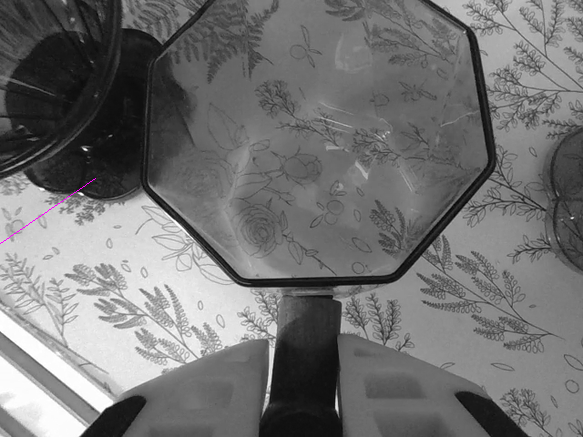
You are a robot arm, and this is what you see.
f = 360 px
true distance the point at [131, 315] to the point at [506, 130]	21.7 centimeters
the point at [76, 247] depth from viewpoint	18.9 centimeters
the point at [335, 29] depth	19.2 centimeters
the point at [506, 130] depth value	18.2 centimeters
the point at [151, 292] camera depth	18.5 centimeters
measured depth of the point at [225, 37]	19.5 centimeters
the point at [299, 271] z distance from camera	18.2 centimeters
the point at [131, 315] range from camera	18.4 centimeters
